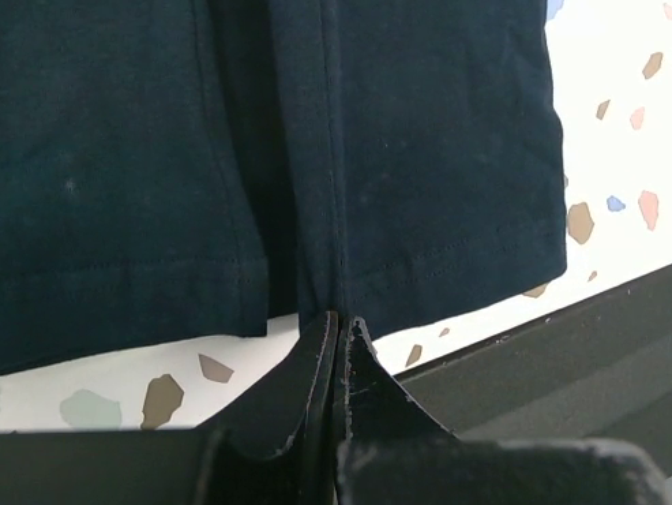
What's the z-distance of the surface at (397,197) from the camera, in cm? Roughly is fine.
18 centimeters
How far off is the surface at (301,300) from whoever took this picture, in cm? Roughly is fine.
16 centimeters
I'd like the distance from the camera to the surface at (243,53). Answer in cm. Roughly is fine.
15 centimeters
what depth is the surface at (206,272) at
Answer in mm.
158 millimeters
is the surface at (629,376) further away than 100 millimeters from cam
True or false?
True
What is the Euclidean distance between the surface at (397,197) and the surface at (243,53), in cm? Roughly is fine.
7 centimeters
